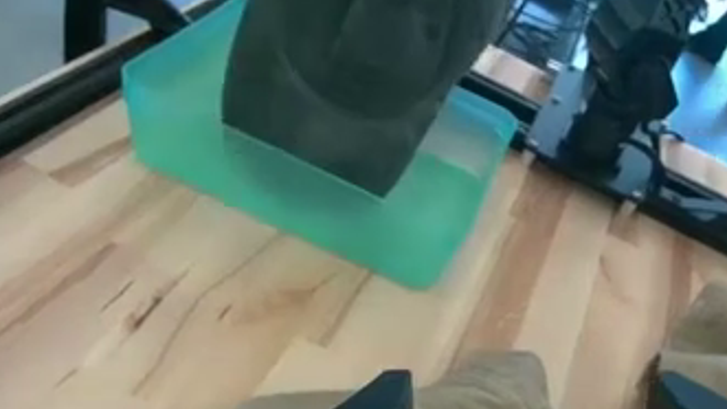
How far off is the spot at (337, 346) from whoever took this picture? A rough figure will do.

45 centimeters

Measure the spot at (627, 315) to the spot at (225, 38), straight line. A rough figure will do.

39 centimeters

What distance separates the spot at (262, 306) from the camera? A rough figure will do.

46 centimeters

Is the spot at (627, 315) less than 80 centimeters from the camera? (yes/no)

Yes

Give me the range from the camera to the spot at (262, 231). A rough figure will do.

51 centimeters

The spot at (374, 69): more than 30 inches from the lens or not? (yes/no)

No

